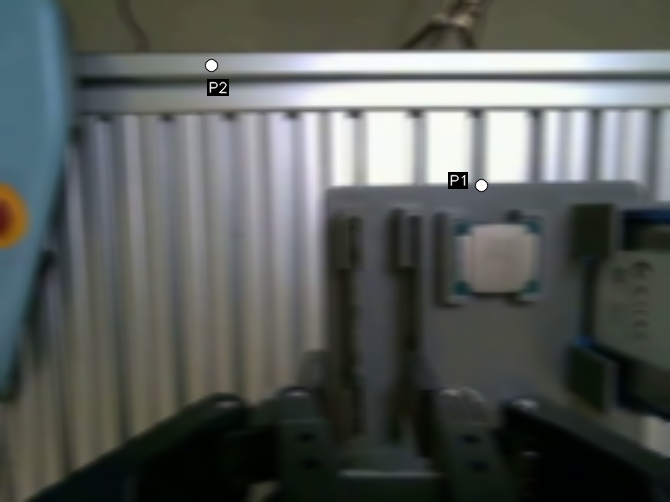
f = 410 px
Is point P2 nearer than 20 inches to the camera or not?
yes
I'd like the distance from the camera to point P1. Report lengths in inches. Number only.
10.4
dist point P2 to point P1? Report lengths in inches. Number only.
7.5
